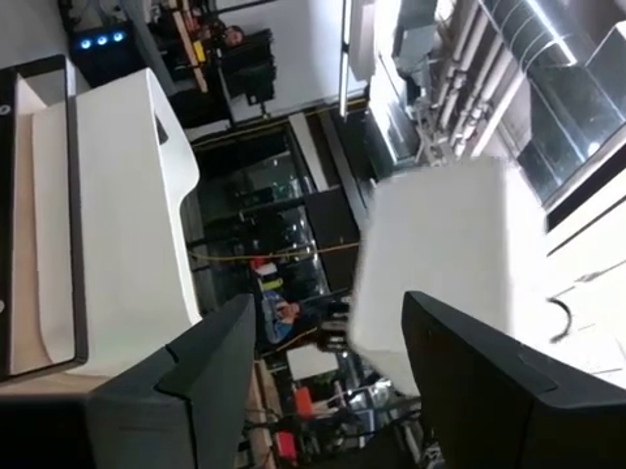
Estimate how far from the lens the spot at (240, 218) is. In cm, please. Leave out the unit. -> 507.7
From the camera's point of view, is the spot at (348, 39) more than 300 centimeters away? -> yes
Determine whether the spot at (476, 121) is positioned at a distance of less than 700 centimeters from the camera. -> yes
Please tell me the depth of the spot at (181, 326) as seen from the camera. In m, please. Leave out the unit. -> 0.210
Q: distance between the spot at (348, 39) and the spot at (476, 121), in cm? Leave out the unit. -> 179.3
